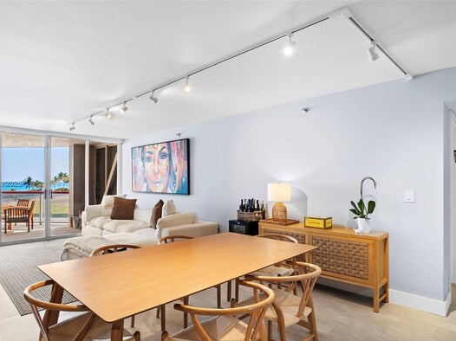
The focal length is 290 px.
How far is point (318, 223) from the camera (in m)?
3.385
